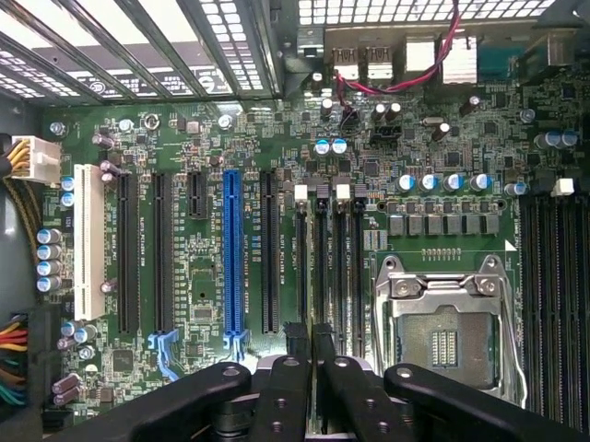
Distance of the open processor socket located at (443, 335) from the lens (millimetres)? The depth is 200 millimetres.
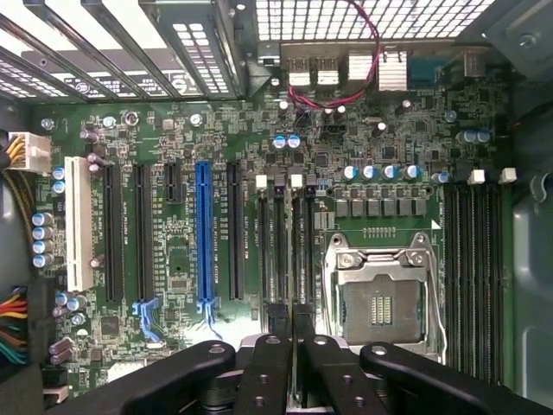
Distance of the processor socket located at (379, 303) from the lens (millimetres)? The depth is 227 millimetres.
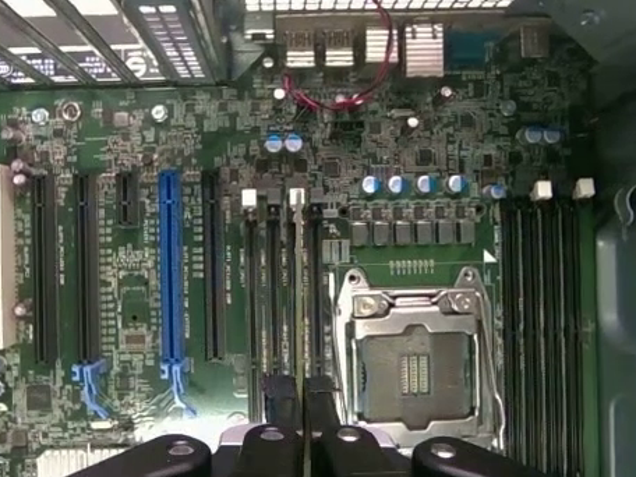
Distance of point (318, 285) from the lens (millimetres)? The depth is 268 millimetres.
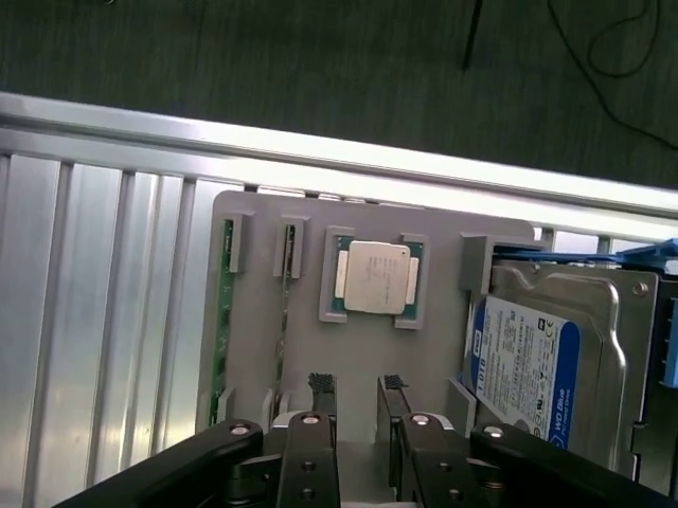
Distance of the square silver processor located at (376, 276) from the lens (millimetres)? The depth is 253 millimetres.
